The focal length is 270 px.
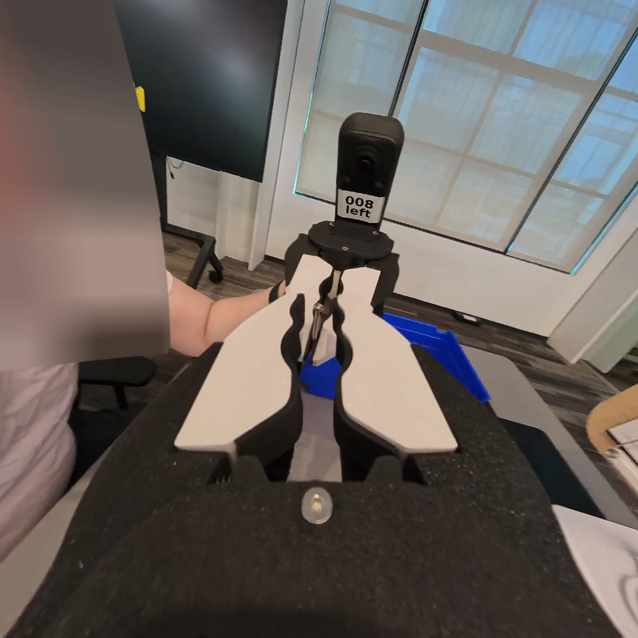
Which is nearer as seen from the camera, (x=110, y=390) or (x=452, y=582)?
(x=452, y=582)

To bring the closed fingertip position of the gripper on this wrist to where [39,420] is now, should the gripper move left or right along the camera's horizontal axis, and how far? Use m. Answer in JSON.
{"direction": "left", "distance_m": 0.331}

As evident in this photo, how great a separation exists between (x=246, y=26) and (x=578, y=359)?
3702 mm

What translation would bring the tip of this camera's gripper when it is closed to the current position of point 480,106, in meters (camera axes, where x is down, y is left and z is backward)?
(-1.788, -1.371, -2.127)

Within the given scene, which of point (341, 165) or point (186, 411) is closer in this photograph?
point (186, 411)

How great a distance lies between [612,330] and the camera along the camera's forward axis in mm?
2685

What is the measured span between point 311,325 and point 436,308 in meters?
3.237

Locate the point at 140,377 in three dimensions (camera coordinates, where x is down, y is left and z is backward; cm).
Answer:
(12.0, 36.3, -54.5)

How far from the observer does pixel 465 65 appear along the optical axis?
2162 millimetres

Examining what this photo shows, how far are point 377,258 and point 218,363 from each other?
0.166 m

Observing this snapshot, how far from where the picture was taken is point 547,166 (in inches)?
94.56

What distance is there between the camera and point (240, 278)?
99.13 inches

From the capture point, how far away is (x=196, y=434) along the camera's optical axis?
0.209 feet

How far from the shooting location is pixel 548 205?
99.77 inches

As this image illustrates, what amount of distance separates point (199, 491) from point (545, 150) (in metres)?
3.408

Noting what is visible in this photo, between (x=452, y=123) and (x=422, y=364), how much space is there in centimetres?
306.1

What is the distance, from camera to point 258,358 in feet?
0.284

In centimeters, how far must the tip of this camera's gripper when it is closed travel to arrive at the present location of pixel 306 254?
8.4

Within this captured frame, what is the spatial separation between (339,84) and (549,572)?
3.062 m

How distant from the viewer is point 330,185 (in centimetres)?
266.7

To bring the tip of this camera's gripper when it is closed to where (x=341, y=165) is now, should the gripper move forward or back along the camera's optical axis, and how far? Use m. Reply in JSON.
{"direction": "forward", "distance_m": 0.062}

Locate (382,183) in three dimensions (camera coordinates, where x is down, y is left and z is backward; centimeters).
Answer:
(-10.5, -4.9, -20.6)

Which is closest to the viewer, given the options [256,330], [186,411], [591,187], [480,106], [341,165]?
[186,411]

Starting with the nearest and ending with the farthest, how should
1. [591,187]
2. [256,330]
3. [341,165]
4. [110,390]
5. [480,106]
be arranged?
[256,330]
[341,165]
[110,390]
[480,106]
[591,187]

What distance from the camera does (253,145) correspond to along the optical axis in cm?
140.2

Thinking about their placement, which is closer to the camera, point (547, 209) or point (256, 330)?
point (256, 330)

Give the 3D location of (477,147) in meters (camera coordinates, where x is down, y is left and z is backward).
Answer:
(-1.542, -1.423, -2.401)
